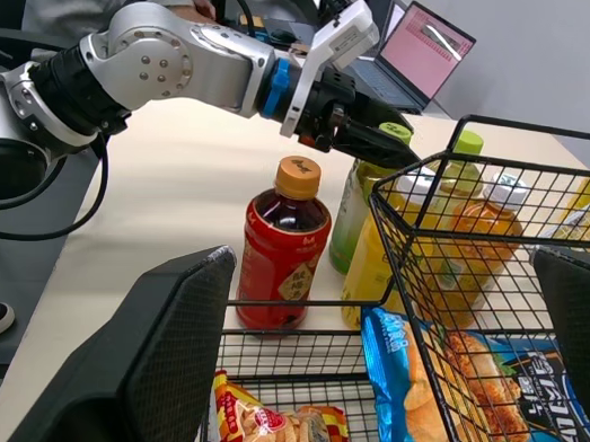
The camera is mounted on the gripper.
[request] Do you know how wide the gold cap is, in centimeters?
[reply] 3
